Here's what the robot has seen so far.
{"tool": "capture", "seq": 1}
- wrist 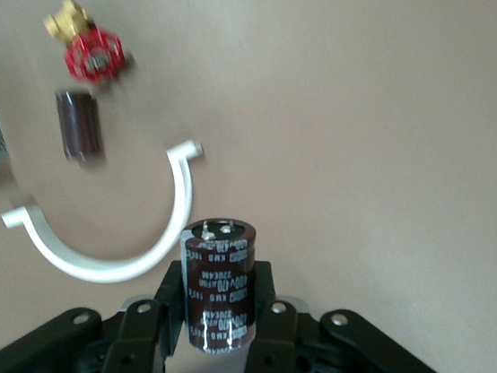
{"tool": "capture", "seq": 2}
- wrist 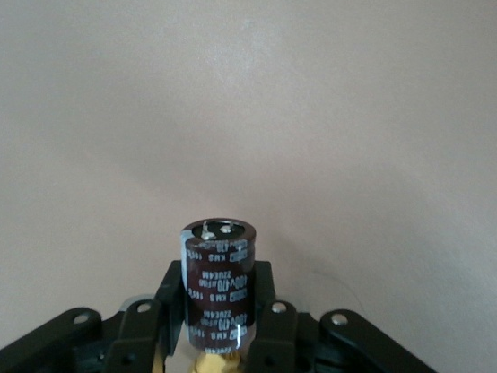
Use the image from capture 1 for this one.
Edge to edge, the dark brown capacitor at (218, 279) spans 28 mm.
